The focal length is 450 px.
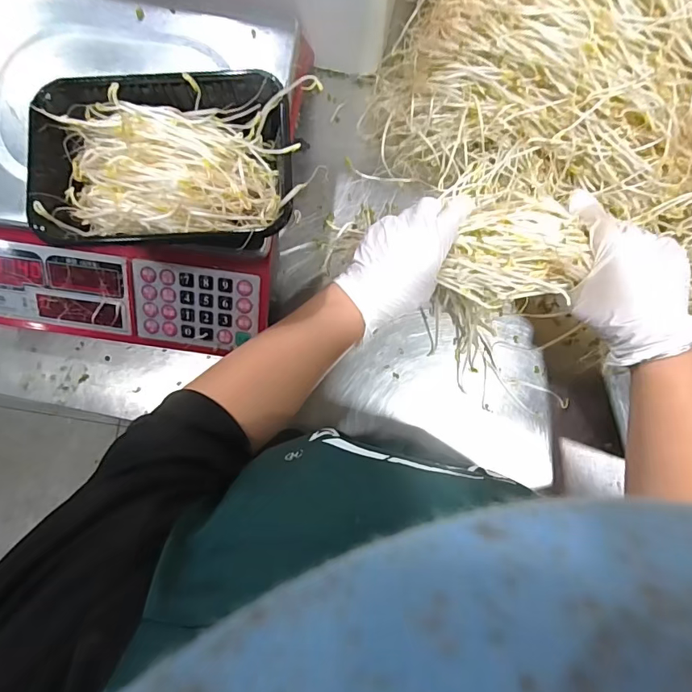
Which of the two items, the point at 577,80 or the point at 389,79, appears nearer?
the point at 577,80

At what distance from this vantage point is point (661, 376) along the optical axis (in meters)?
0.33

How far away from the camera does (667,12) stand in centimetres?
38.9

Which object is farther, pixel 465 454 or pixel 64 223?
pixel 465 454

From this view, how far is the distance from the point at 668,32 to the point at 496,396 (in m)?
0.35

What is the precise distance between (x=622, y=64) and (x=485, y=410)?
0.34 metres

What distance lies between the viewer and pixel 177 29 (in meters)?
0.39

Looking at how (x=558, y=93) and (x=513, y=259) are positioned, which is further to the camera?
(x=558, y=93)

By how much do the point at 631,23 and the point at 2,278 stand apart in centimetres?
62.2

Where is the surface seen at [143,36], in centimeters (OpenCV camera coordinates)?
(-17.8, -27.2, 39.5)

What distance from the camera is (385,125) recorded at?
48.4 cm

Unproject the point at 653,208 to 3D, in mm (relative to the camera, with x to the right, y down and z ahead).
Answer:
(308, -138, 450)

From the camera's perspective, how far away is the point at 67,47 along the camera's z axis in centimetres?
39.7

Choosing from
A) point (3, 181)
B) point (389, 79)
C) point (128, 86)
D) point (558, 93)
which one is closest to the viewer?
point (128, 86)

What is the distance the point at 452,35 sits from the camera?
1.403 ft

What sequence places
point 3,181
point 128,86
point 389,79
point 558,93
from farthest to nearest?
1. point 389,79
2. point 558,93
3. point 3,181
4. point 128,86

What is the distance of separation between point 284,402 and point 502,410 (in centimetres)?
23.4

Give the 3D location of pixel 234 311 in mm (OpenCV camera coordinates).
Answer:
(-104, -32, 418)

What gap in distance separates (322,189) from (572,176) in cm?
26.2

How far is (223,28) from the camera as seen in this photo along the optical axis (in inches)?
15.17

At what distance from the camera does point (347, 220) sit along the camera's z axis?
0.48 metres

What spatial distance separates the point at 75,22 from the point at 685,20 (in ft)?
1.75

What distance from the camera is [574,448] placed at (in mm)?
458
